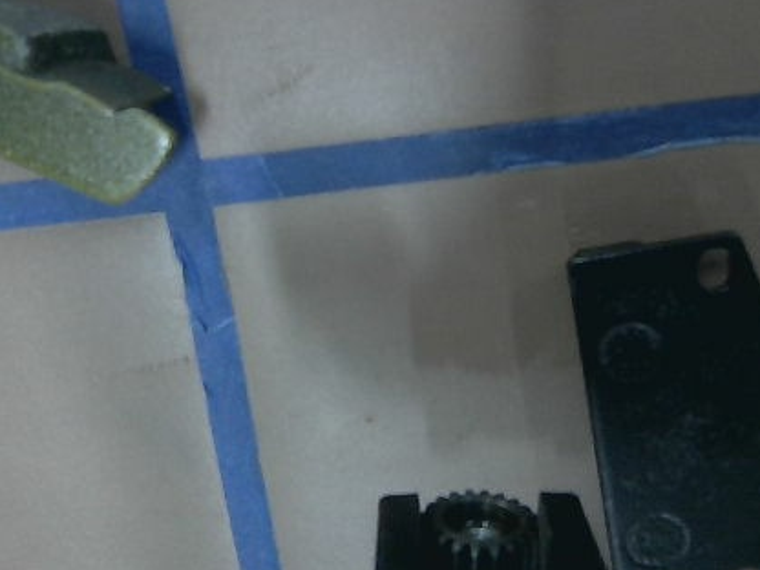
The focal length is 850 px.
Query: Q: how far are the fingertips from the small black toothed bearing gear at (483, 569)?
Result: 0.004 m
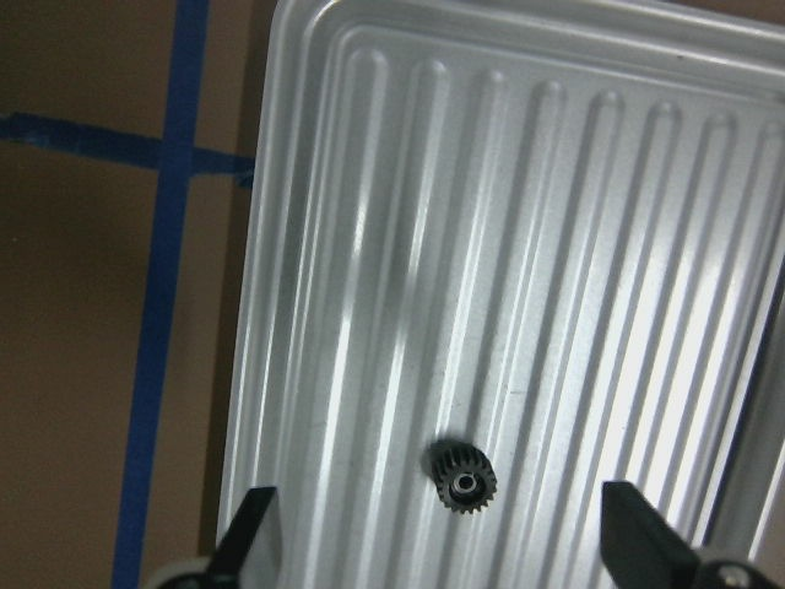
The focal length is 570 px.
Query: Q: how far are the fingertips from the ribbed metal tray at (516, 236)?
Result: 0.091 m
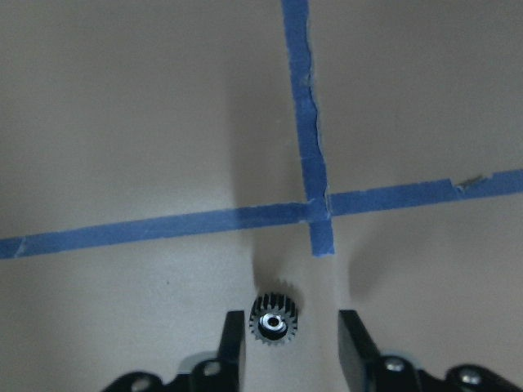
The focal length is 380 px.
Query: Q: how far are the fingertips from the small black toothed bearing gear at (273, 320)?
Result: 0.013 m
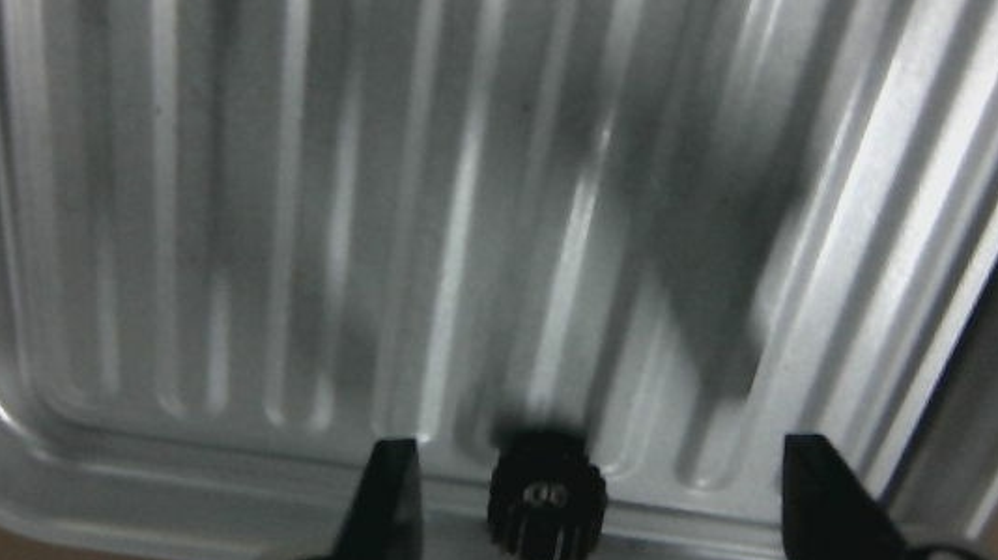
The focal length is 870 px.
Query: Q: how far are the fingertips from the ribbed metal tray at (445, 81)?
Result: 0.078 m
